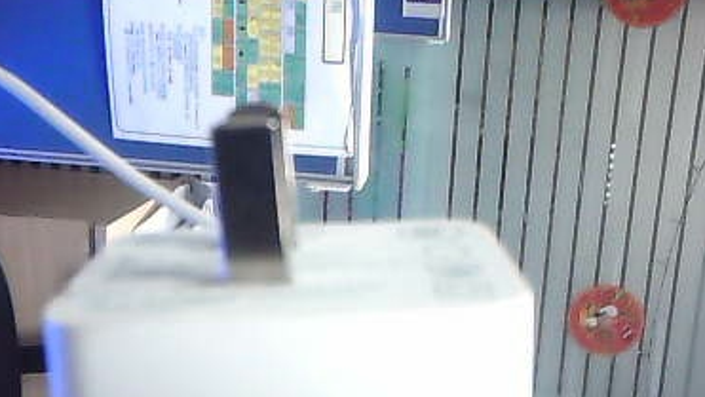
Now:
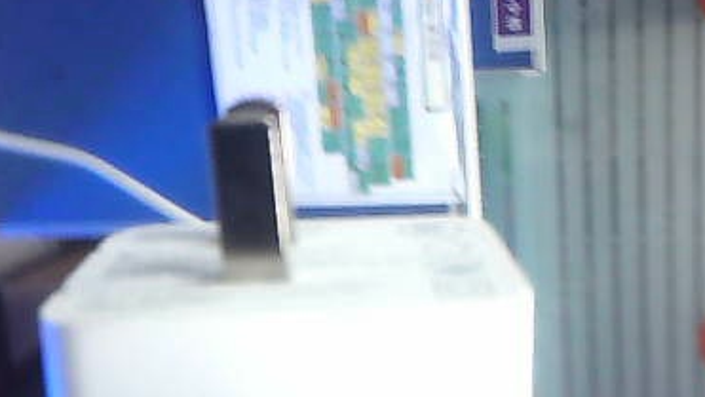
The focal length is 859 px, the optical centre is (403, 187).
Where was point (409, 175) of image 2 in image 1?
[301, 126]
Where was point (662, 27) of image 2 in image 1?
[566, 13]
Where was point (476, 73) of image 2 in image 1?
[380, 33]
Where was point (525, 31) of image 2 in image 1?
out of view
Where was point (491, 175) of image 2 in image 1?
[386, 139]
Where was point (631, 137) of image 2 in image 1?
[526, 116]
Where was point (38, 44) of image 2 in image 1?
out of view
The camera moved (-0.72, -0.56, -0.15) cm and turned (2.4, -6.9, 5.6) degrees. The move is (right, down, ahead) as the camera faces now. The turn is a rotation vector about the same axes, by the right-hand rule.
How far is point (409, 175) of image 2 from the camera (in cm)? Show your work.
In image 1: (301, 126)
Lens distortion: small
Without the rotation = (301, 126) rotated by (-2.4, 6.9, -5.6) degrees = (401, 167)
Parallax in x = 401 - 409 = -8 px, too small to triangulate
Estimated depth: about 65.4 cm
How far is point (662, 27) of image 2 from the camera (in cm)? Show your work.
In image 1: (566, 13)
Lens distortion: small
Without the rotation = (566, 13) rotated by (-2.4, 6.9, -5.6) degrees = (658, 25)
Parallax in x = 658 - 662 = -4 px, too small to triangulate
Estimated depth: about 159.8 cm
